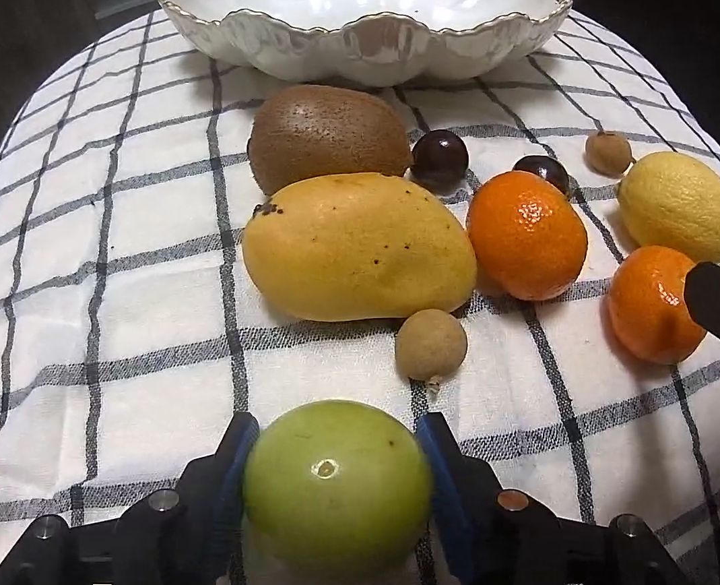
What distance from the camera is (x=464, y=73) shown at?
0.198m

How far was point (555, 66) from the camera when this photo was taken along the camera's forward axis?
0.258 meters

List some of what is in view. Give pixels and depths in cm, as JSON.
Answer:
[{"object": "mango", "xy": [360, 247], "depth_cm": 12.2}, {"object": "checked cloth", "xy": [73, 264], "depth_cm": 16.0}, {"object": "green round fruit", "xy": [336, 486], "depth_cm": 7.7}, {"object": "kiwi", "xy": [329, 136], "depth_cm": 14.0}]

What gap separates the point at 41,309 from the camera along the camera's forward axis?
14.7 centimetres

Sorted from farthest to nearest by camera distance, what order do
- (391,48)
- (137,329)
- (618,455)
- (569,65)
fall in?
1. (569,65)
2. (391,48)
3. (137,329)
4. (618,455)

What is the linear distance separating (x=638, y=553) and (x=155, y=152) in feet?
0.836

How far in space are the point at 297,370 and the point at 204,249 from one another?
0.068m

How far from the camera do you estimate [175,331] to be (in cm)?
14.4

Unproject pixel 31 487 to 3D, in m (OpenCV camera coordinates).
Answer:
(-0.122, 0.072, 0.106)

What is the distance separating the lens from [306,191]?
12.5cm

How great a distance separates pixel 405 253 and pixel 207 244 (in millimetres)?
88

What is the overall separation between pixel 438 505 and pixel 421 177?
0.439 feet

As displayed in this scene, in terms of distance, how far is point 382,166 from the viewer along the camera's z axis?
0.149m

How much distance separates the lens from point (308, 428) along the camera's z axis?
87 millimetres

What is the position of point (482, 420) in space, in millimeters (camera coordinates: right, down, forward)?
(41, 42, 128)

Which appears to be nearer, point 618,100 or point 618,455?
point 618,455

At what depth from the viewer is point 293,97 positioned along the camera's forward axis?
14.5 cm
